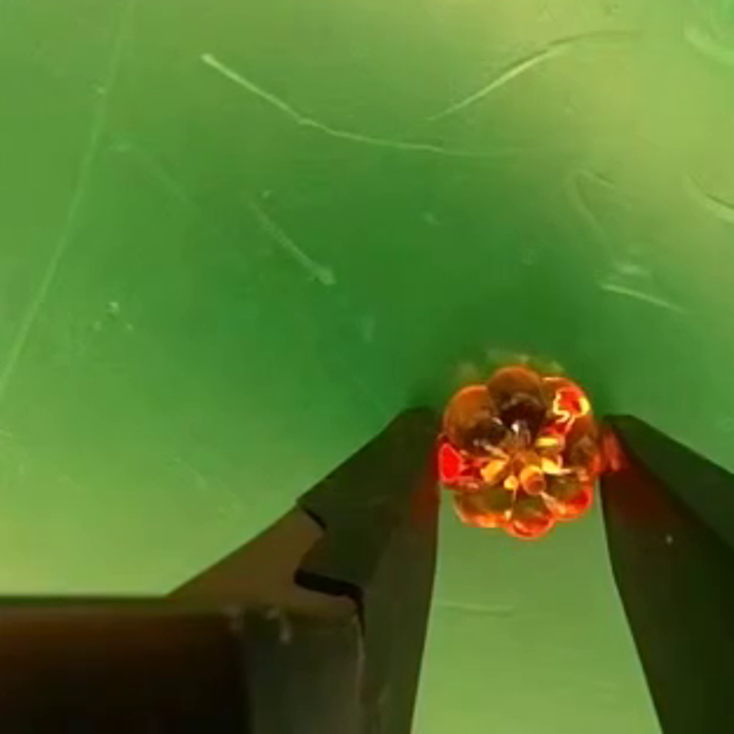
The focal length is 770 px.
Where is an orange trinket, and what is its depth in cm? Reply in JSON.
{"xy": [519, 451], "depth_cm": 9.6}
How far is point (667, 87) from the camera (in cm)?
8.8
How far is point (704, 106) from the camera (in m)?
0.089
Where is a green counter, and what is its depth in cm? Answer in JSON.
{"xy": [45, 172], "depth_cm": 8.8}
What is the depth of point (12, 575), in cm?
10.1
